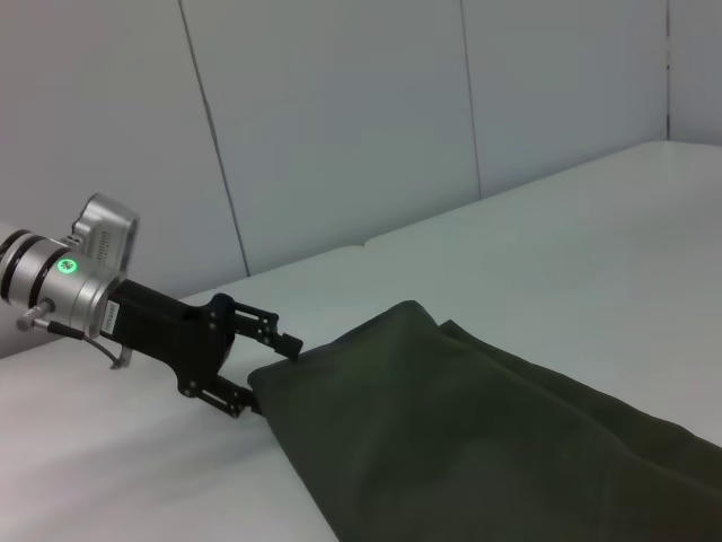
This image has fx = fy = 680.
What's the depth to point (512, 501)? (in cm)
Its depth is about 41.7 centimetres.
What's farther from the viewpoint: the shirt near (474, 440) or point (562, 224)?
Point (562, 224) sits farther back.
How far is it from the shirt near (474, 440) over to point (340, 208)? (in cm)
Straight line: 53.7 centimetres.
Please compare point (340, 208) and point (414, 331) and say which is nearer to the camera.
Point (414, 331) is closest.
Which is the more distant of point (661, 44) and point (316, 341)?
My answer is point (661, 44).
